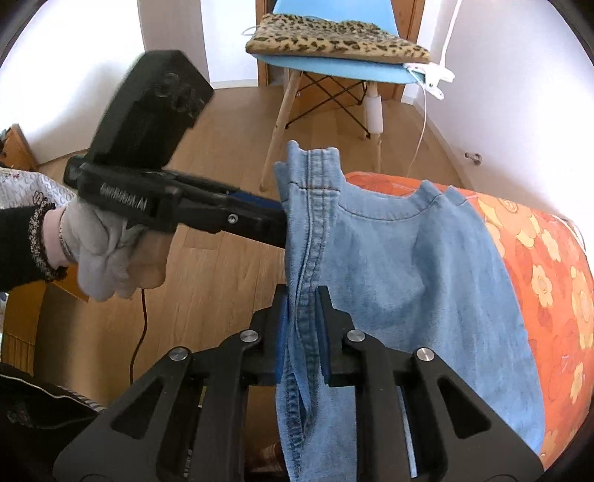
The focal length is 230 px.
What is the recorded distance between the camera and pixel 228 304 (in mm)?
503

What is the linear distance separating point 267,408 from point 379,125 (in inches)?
27.90

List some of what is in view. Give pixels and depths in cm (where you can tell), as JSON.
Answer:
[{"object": "white clip lamp", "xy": [431, 78], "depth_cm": 31.5}, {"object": "leopard-print cushion", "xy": [334, 37]}, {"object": "blue chair", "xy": [334, 67], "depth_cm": 33.0}, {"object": "orange flowered cloth", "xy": [538, 260]}]

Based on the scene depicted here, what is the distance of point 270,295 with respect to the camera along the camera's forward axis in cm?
51.6

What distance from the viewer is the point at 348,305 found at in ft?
0.434

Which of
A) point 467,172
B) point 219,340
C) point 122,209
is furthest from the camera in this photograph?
point 467,172

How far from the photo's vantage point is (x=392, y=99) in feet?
3.786

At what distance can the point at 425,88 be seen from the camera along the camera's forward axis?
1.109 ft

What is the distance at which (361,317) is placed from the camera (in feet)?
0.430

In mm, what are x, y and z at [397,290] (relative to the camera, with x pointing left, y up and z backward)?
(-66, -35, -138)

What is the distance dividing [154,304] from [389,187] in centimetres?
58.2

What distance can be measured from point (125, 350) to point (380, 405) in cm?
65.1

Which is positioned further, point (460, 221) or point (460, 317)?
point (460, 221)

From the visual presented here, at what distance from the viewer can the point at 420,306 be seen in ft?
0.427

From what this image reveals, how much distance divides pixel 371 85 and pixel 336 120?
529mm

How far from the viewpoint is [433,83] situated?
12.64 inches

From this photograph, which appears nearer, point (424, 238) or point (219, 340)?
point (424, 238)

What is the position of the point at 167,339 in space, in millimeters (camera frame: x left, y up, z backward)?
(310, -248, -447)
